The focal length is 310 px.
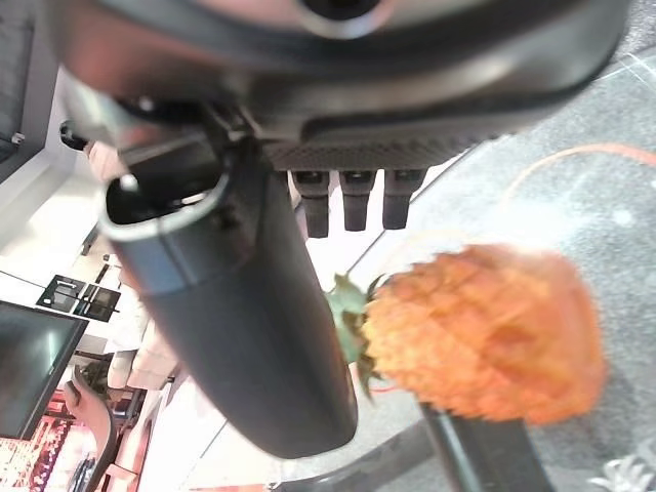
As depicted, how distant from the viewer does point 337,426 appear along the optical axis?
0.077 m

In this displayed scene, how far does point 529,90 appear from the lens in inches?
1.69

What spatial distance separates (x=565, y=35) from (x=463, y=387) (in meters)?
0.089

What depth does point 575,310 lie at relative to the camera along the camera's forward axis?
11.1 cm

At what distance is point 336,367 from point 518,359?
0.177ft

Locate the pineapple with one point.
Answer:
(482, 333)

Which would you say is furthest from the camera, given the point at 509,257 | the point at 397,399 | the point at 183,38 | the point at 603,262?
the point at 397,399

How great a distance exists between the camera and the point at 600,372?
11.9cm

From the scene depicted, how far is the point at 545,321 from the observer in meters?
0.091

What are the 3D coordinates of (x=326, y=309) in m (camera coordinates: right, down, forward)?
(0.000, 0.013, 0.072)

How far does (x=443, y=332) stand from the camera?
0.326 feet

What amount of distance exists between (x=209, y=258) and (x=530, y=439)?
194 millimetres

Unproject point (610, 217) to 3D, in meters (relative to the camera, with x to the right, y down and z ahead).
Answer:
(0.150, -0.020, 0.161)

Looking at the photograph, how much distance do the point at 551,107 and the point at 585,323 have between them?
0.104 m

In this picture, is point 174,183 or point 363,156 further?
point 363,156

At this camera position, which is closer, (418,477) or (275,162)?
(275,162)

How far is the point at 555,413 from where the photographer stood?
0.347 feet

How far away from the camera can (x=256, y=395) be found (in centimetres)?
5.7
